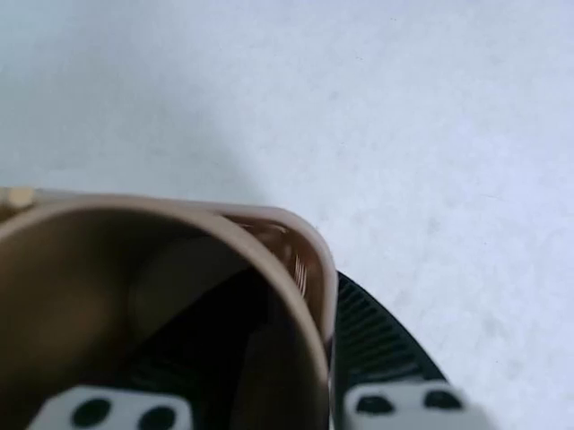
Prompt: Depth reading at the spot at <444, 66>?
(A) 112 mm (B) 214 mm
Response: B

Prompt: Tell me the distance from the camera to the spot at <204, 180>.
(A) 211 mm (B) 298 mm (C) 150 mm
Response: A

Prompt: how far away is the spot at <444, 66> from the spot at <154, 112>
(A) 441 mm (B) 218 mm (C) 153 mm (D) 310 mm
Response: C

